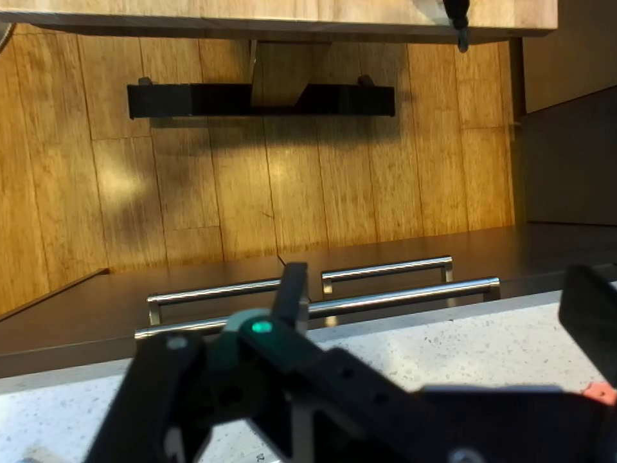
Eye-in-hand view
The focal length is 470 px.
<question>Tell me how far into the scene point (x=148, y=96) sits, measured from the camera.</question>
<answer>Roughly 124.5 cm from the viewpoint.</answer>
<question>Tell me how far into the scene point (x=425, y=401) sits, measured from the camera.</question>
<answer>Roughly 9.0 cm from the viewpoint.</answer>
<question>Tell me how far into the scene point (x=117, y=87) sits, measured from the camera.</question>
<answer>Roughly 130.5 cm from the viewpoint.</answer>
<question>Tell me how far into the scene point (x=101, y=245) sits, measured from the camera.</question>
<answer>Roughly 132.3 cm from the viewpoint.</answer>
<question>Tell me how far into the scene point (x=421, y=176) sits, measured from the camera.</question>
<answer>Roughly 139.8 cm from the viewpoint.</answer>
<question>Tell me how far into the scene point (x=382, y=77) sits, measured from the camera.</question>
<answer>Roughly 136.8 cm from the viewpoint.</answer>
